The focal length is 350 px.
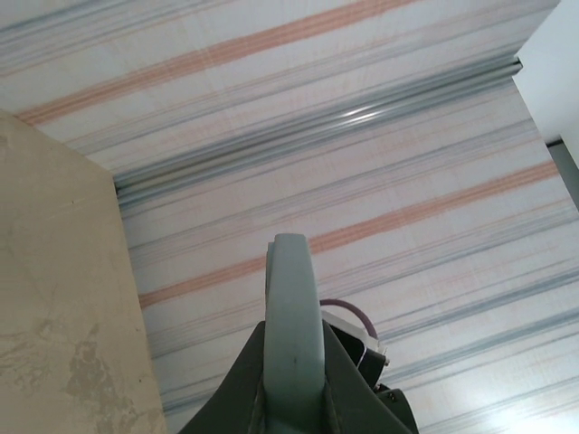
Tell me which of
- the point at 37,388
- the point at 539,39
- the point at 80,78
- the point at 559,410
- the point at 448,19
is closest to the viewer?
the point at 37,388

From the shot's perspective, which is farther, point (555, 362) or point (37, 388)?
point (555, 362)

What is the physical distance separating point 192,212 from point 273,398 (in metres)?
0.754

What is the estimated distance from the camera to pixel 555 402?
26.78 inches

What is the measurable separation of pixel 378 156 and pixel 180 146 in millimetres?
435

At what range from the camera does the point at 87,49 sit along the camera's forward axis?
433mm

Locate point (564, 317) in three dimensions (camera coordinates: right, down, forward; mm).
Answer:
(567, 210, 711)

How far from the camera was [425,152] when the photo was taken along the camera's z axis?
31.33 inches

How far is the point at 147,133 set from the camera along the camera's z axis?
650mm

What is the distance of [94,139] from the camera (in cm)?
61.7

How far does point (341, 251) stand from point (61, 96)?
56.9cm

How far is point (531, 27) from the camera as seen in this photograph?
0.714 meters

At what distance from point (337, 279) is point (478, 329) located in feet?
0.988

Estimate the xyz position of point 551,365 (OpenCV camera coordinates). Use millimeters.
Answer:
(528, 300, 694)

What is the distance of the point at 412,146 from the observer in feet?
2.624

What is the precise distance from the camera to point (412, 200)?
775 mm

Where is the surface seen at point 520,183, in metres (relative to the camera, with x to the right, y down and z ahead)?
(0.519, -0.070, 0.771)

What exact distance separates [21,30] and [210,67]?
23.3cm

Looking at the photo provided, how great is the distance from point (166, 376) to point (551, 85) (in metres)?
1.739

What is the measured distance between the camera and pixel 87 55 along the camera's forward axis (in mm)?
441

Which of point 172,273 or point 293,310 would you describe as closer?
point 293,310

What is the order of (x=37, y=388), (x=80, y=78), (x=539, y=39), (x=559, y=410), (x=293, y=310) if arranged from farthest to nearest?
(x=539, y=39) → (x=559, y=410) → (x=80, y=78) → (x=37, y=388) → (x=293, y=310)

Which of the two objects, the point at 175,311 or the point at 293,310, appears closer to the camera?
the point at 293,310
